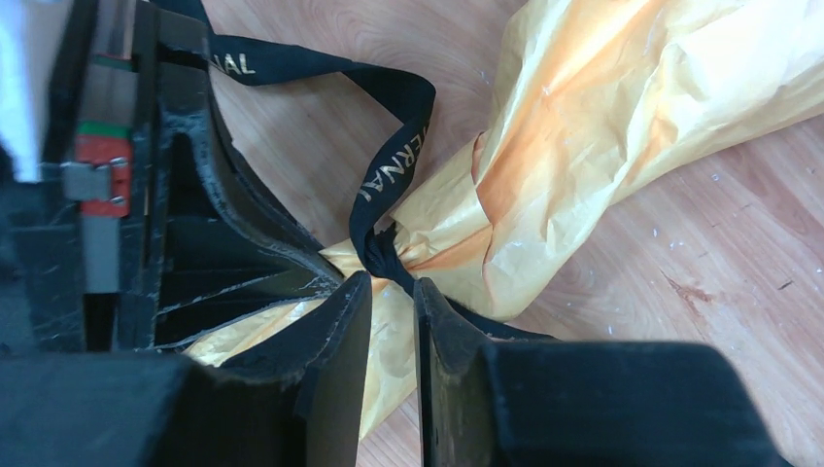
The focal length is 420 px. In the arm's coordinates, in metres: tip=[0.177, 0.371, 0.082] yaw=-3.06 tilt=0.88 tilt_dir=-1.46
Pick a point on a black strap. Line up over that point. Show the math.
Black strap: pixel (258, 62)
Where the gripper would land: (394, 276)
Gap right in the image: about -0.066 m
Gap up in the image: about 0.098 m
Image right, in the arm's axes = (cos(yaw), sin(yaw)) = (cos(-3.06), sin(-3.06)) = (-0.997, -0.082)
Image up, in the arm's axes = (-sin(yaw), cos(yaw)) = (0.082, -0.997)
Move = gap right * image right + gap up * image up = -0.066 * (-0.997, -0.082) + 0.098 * (0.082, -0.997) = (0.074, -0.092) m
Goal = tip + move = (0.177, 0.371) + (0.074, -0.092) = (0.251, 0.279) m
Distance to move = sqrt(0.074^2 + (-0.092)^2) = 0.118 m
Lined up before moving (within 0.02 m)? 0.118 >= 0.02, so no
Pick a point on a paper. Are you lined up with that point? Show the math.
Paper: pixel (642, 83)
Where the gripper would land: (394, 276)
Gap right in the image: about 0.085 m
Gap up in the image: about 0.066 m
Image right, in the arm's axes = (cos(yaw), sin(yaw)) = (cos(-3.06), sin(-3.06)) = (-0.997, -0.082)
Image up, in the arm's axes = (-sin(yaw), cos(yaw)) = (0.082, -0.997)
Move = gap right * image right + gap up * image up = 0.085 * (-0.997, -0.082) + 0.066 * (0.082, -0.997) = (-0.079, -0.073) m
Goal = tip + move = (0.177, 0.371) + (-0.079, -0.073) = (0.098, 0.298) m
Distance to move = sqrt((-0.079)^2 + (-0.073)^2) = 0.108 m
Lined up (within 0.02 m)? 0.108 >= 0.02, so no
